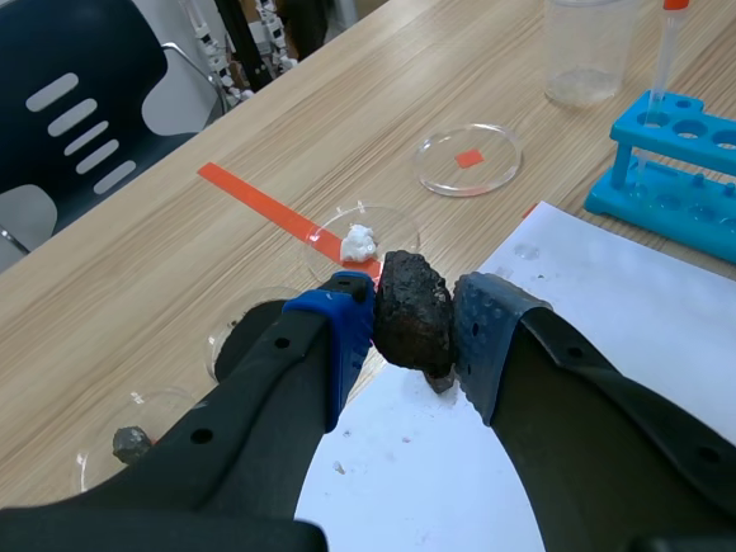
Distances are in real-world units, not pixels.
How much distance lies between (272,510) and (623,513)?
58 millimetres

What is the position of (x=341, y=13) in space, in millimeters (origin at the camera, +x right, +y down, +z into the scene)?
(-113, -1133, 2171)

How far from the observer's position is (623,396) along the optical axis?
8.2 centimetres

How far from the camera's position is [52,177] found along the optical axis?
1.010 metres

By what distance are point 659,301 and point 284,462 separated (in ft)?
0.984

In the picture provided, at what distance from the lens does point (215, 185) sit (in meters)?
0.505

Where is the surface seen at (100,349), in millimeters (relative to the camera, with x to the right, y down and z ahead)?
(-215, 59, 394)

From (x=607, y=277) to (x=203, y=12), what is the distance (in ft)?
5.745

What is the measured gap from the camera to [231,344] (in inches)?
14.37

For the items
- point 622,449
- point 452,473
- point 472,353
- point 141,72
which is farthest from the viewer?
point 141,72

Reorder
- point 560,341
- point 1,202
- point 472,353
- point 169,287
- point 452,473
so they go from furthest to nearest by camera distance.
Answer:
point 1,202, point 169,287, point 452,473, point 472,353, point 560,341

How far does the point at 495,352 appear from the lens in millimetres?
116

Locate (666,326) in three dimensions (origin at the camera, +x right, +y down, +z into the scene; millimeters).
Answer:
(182, 31, 305)

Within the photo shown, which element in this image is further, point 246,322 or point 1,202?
point 1,202

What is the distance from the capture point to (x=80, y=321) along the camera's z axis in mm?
420

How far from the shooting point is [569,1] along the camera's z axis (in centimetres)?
40.0

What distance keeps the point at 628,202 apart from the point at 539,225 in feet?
0.200

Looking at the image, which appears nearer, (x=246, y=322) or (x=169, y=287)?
(x=246, y=322)

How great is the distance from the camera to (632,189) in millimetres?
362

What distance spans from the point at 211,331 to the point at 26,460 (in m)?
0.155

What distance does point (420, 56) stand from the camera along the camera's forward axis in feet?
1.894

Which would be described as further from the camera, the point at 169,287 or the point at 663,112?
the point at 169,287

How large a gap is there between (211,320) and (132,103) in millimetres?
884
